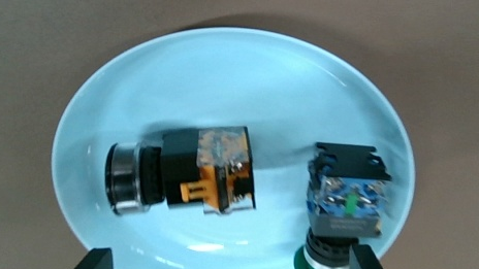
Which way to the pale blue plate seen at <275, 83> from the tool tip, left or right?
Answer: Right.
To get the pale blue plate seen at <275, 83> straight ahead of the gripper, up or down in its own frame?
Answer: Up.
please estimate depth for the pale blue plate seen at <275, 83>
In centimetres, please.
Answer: 19.3 centimeters.
